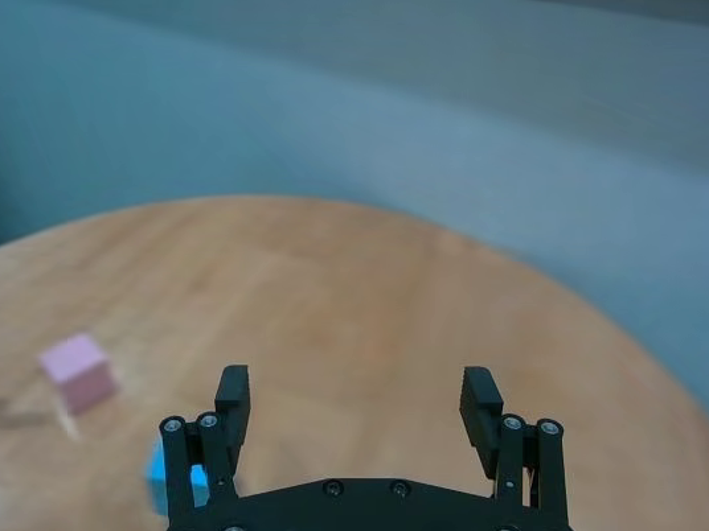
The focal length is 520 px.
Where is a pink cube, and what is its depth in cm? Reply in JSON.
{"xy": [76, 365], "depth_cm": 30.7}
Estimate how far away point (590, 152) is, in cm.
39.9
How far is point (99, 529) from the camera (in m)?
0.260
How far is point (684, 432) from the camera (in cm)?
32.0
